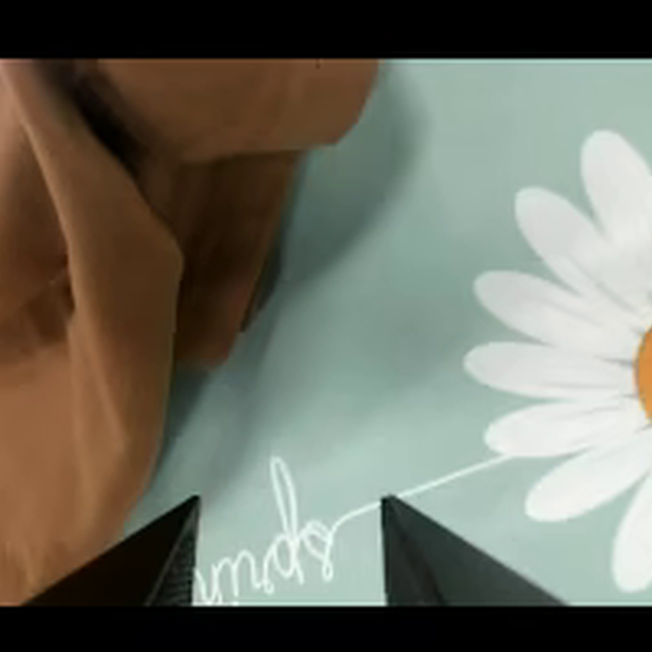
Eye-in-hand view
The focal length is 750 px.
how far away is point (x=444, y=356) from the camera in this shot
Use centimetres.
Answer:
I'd estimate 21.3 centimetres.
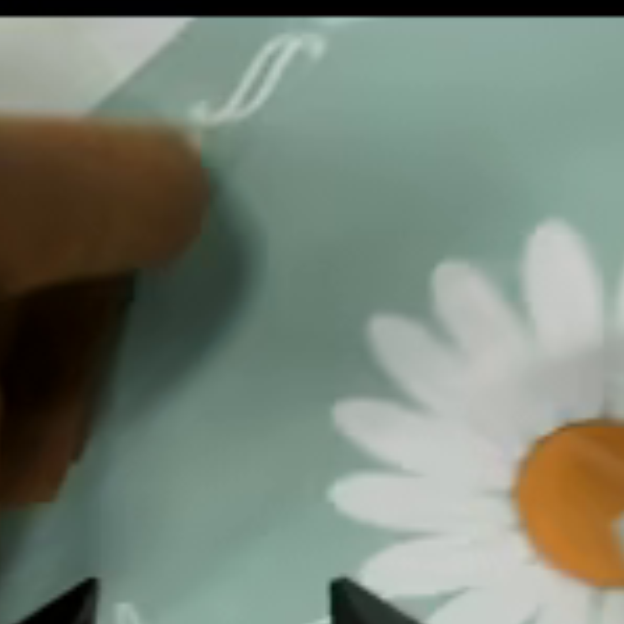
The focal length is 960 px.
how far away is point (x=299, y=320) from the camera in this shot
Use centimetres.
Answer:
I'd estimate 23.3 centimetres.
